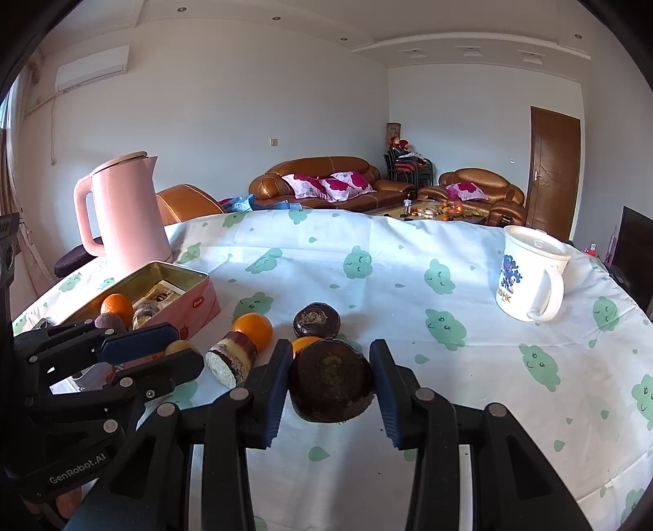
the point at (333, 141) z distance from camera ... 3.22 m
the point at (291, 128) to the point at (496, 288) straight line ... 3.18 m
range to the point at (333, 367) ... 0.10 m
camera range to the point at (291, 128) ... 2.71 m
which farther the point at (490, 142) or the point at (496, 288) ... The point at (490, 142)
